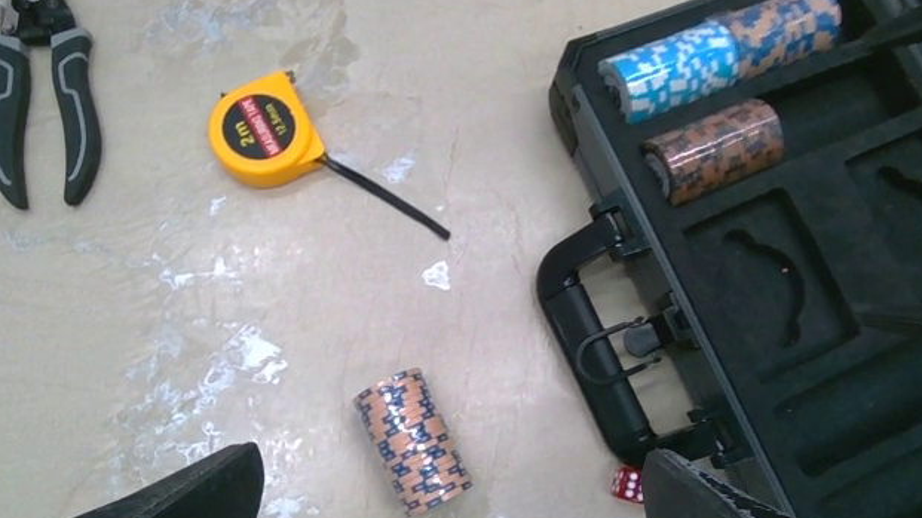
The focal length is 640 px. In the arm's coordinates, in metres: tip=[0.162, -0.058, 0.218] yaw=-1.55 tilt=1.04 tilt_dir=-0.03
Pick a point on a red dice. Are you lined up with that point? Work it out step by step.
Red dice: pixel (625, 487)
Going straight down, the gripper lands at: (436, 470)
Offset right in the image ≈ 0.104 m
Offset up in the image ≈ -0.008 m
Image right, in the arm's axes = (cos(yaw), sin(yaw)) = (cos(-1.55), sin(-1.55)) = (0.021, -1.000)
Image up, in the arm's axes = (-sin(yaw), cos(yaw)) = (1.000, 0.021)
Move = offset right · image right + offset up · image up = 0.104 · (0.021, -1.000) + (-0.008) · (1.000, 0.021) = (-0.006, -0.104) m
Target = tip + move = (0.162, -0.058) + (-0.006, -0.104) = (0.156, -0.162) m
Length of the move = √((-0.006)² + (-0.104)²) = 0.104 m
Lined up (within 0.02 m)? 0.104 ≥ 0.02, so no
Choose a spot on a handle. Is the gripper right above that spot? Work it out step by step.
Handle: pixel (9, 54)
Going straight down, the gripper lands at: (436, 470)
Offset right in the image ≈ -0.247 m
Offset up in the image ≈ 0.229 m
Image right, in the arm's axes = (cos(yaw), sin(yaw)) = (cos(-1.55), sin(-1.55)) = (0.021, -1.000)
Image up, in the arm's axes = (-sin(yaw), cos(yaw)) = (1.000, 0.021)
Move = offset right · image right + offset up · image up = -0.247 · (0.021, -1.000) + 0.229 · (1.000, 0.021) = (0.224, 0.252) m
Target = tip + move = (0.162, -0.058) + (0.224, 0.252) = (0.386, 0.194) m
Length of the move = √(0.224² + 0.252²) = 0.337 m
Lined up (within 0.02 m)? 0.337 ≥ 0.02, so no
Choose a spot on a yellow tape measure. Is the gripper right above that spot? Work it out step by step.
Yellow tape measure: pixel (263, 135)
Going straight down, the gripper lands at: (436, 470)
Offset right in the image ≈ -0.101 m
Offset up in the image ≈ 0.183 m
Image right, in the arm's axes = (cos(yaw), sin(yaw)) = (cos(-1.55), sin(-1.55)) = (0.021, -1.000)
Image up, in the arm's axes = (-sin(yaw), cos(yaw)) = (1.000, 0.021)
Move = offset right · image right + offset up · image up = -0.101 · (0.021, -1.000) + 0.183 · (1.000, 0.021) = (0.181, 0.105) m
Target = tip + move = (0.162, -0.058) + (0.181, 0.105) = (0.343, 0.047) m
Length of the move = √(0.181² + 0.105²) = 0.209 m
Lined up (within 0.02 m)? 0.209 ≥ 0.02, so no
